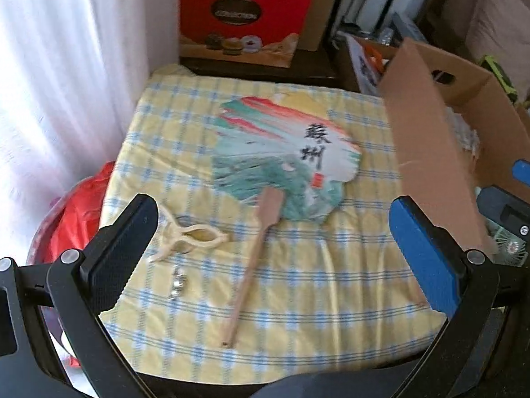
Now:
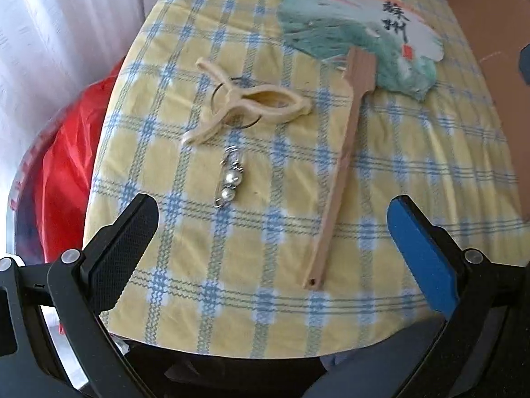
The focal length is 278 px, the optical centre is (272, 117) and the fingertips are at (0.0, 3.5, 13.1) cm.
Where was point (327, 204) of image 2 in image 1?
[236, 300]
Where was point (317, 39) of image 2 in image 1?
[239, 182]
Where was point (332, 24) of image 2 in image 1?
[254, 164]
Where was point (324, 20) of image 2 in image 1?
[248, 161]
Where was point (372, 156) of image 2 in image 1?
[271, 269]
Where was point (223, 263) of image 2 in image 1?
[175, 329]
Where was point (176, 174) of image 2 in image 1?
[146, 278]
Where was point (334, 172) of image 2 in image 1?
[242, 281]
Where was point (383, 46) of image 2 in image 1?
[295, 179]
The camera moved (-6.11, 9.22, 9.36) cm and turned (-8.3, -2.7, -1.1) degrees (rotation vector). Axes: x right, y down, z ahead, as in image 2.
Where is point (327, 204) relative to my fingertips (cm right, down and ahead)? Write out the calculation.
In image 1: (236, 300)
Lens distortion: too large to triangulate
Depth by eye ≈ 16.1 cm
Right of the camera ≈ 3.3 cm
Down from the camera ≈ 5.2 cm
Offset = (right, down, depth) - fingertips = (3.3, 5.2, 16.1) - (0.0, 3.5, 13.1) = (3.3, 1.7, 3.0) cm
Is that point where the fingertips would close? no
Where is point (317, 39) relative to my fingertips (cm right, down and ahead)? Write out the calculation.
In image 1: (239, 182)
Lens distortion: small
Without the rotation = (239, 182) rotated by (8.3, 2.7, 1.1) degrees = (252, 140)
Disparity in y = 140 - 39 = 101 px
Pixels from centre = 140 - 117 = 23 px
Depth = (focal length · move down - pixels from centre · move ahead) / disparity = (278 · 9.22 - 23 · 9.36) / 101 = (2563.16 - 215.28) / 101 = 2347.88 / 101 = 23.2 cm
Right of the camera ≈ 3.9 cm
Down from the camera ≈ -6.8 cm
Offset = (right, down, depth) - fingertips = (3.9, -6.8, 23.2) - (0.0, 3.5, 13.1) = (3.9, -10.3, 10.1) cm
Is that point where the fingertips would close? no
